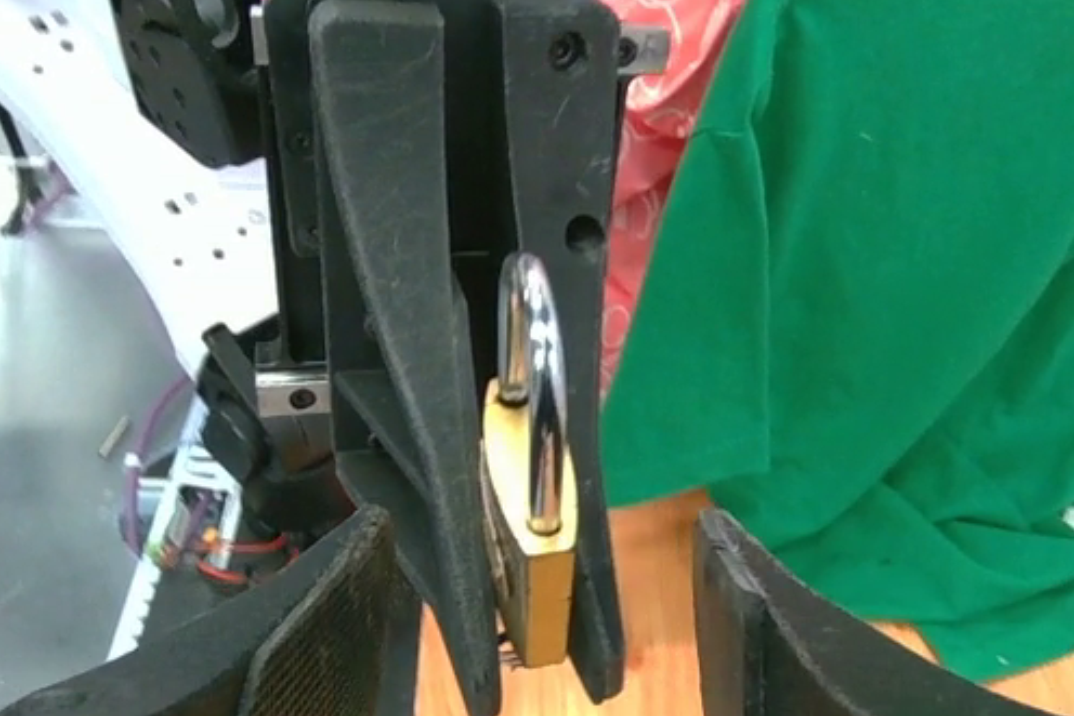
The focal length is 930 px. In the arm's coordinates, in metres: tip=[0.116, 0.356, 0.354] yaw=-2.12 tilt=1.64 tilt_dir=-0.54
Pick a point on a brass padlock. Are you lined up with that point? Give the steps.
Brass padlock: at (527, 468)
Spot straight below the gripper: (546, 532)
Offset right in the image ≈ -0.004 m
Offset up in the image ≈ 0.008 m
Image right, in the arm's axes = (cos(yaw), sin(yaw)) = (cos(-2.12), sin(-2.12)) = (-0.522, -0.853)
Image up, in the arm's axes = (-sin(yaw), cos(yaw)) = (0.853, -0.522)
Move = offset right · image right + offset up · image up = -0.004 · (-0.522, -0.853) + 0.008 · (0.853, -0.522) = (0.009, -0.001) m
Target = tip + move = (0.116, 0.356) + (0.009, -0.001) = (0.125, 0.355) m
Distance to move = √(0.009² + (-0.001)²) = 0.009 m
Lined up (within 0.02 m)? 0.009 < 0.02, so yes
